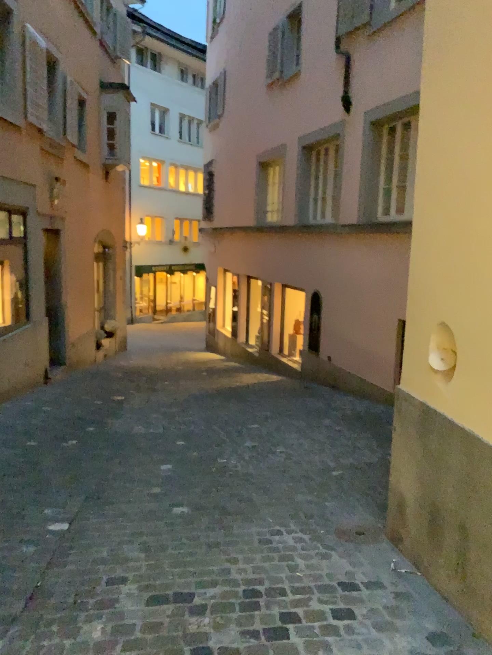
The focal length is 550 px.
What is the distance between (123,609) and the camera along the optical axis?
241cm

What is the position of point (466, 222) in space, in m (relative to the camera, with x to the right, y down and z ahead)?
(0.95, -0.42, 2.34)

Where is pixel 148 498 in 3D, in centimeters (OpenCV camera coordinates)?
(-65, 121, 371)

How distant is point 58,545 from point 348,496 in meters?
1.86

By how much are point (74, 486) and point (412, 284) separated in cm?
276

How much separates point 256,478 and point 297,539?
1.06 m

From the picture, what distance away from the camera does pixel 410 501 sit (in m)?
2.82

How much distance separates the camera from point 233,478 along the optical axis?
4098mm

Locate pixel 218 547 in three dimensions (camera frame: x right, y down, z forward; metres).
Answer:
(-0.15, 1.23, 2.97)

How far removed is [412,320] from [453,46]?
1285 millimetres

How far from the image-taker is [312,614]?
234 cm

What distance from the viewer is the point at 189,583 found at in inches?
103

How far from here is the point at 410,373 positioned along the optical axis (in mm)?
2879

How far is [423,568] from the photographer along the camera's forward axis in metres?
2.67

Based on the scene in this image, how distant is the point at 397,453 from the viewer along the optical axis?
296 centimetres

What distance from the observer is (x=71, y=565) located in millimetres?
2799

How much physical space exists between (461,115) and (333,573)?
87.0 inches
